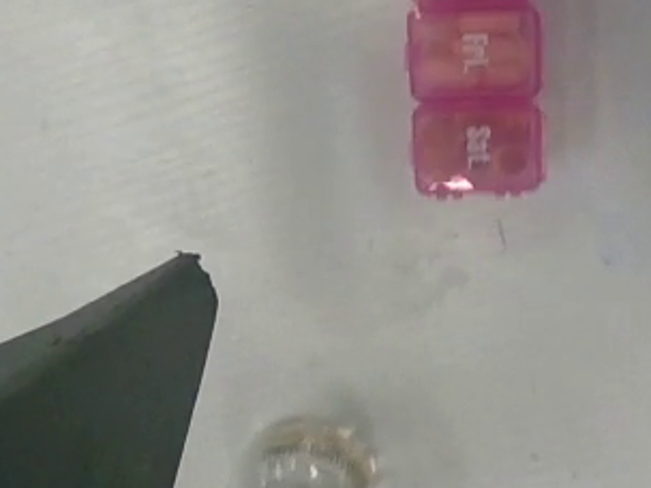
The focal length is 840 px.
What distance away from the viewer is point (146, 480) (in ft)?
0.414

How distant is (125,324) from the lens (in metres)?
0.116

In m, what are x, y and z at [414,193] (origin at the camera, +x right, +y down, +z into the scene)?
(0.030, -0.018, 0.280)

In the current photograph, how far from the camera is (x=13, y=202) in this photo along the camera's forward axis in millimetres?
295

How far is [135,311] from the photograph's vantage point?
12.0cm

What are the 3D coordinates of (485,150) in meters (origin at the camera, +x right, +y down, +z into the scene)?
(0.048, -0.029, 0.250)

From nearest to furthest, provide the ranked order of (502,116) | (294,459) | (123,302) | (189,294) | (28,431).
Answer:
(28,431) → (123,302) → (189,294) → (502,116) → (294,459)

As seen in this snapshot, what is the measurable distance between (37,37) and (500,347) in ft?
0.611

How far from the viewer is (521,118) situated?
244 mm

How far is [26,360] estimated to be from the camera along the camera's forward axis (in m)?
0.102

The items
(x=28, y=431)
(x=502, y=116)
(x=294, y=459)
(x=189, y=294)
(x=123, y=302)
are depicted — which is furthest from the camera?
(x=294, y=459)

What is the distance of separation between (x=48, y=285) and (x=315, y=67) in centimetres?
12.1

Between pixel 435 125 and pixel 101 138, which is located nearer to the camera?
pixel 435 125

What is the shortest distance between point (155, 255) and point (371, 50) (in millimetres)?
103

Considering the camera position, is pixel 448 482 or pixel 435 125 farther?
pixel 448 482

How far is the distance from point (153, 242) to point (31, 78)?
0.066 m

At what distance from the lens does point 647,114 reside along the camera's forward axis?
0.261 meters

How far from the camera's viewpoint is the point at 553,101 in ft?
0.863

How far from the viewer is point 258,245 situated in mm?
292

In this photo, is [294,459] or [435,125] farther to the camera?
[294,459]

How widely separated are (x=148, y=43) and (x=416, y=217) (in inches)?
4.07

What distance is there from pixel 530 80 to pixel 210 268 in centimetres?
12.8

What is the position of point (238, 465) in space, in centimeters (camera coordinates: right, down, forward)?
(-3.1, 8.1, 32.3)
